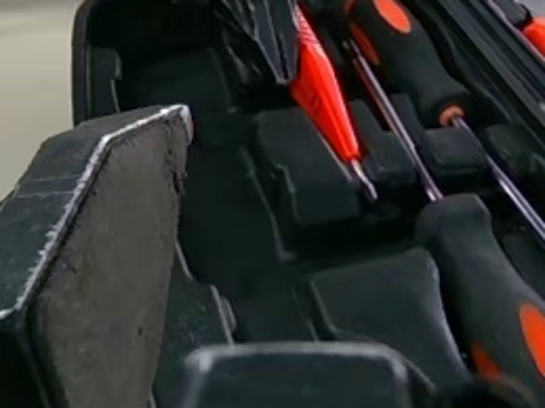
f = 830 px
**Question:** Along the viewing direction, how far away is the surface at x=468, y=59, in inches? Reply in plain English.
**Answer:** Measured from the camera, the surface at x=468, y=59 is 11.5 inches away.

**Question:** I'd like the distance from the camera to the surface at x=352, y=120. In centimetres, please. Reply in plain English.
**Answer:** The camera is separated from the surface at x=352, y=120 by 27.0 centimetres.

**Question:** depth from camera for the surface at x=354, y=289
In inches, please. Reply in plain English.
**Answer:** Seen from the camera, the surface at x=354, y=289 lies at a depth of 8.6 inches.

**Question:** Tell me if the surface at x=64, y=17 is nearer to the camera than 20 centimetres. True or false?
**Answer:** false

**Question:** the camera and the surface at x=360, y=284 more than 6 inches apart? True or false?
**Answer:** true

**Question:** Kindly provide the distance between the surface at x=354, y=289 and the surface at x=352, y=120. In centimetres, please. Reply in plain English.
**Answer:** The distance from the surface at x=354, y=289 to the surface at x=352, y=120 is 7.2 centimetres.

